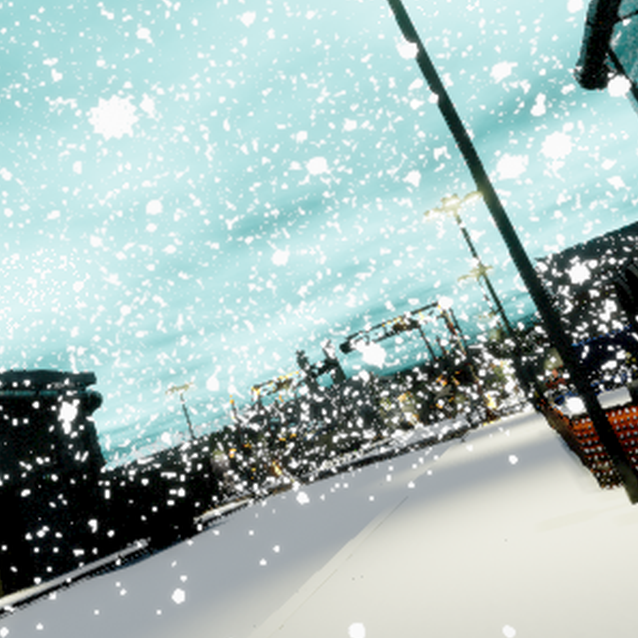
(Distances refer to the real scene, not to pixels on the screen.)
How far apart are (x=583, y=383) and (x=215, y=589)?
30.0ft

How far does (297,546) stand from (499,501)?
6603 mm

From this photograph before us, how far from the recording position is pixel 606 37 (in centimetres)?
2914

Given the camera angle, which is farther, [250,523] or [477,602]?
[250,523]

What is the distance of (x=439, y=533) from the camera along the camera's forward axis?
11792 mm

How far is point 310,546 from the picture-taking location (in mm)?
17313

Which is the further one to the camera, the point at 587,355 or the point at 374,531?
the point at 587,355

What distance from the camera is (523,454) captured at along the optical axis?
20.7 metres

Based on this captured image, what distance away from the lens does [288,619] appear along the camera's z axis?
883 centimetres

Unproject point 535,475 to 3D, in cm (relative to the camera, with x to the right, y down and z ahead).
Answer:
(413, 306, 1527)

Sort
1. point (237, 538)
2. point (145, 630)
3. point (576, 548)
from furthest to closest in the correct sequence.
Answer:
point (237, 538)
point (145, 630)
point (576, 548)

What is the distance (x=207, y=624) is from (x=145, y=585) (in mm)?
9484

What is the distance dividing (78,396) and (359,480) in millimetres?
16477

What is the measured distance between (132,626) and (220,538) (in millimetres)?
15281

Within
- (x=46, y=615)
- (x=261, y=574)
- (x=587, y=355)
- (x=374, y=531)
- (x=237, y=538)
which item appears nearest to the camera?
(x=374, y=531)

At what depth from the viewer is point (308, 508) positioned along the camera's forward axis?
29842 millimetres

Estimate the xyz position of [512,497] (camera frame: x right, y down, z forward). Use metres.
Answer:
(3.20, 3.05, 13.29)

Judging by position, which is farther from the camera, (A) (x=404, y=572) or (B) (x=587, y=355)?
(B) (x=587, y=355)

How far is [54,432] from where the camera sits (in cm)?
3858

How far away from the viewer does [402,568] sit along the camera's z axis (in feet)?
32.4

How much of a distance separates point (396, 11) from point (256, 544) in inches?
641

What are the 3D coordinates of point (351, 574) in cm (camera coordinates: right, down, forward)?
(32, 363, 1055)

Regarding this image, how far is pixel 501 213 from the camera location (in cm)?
1024
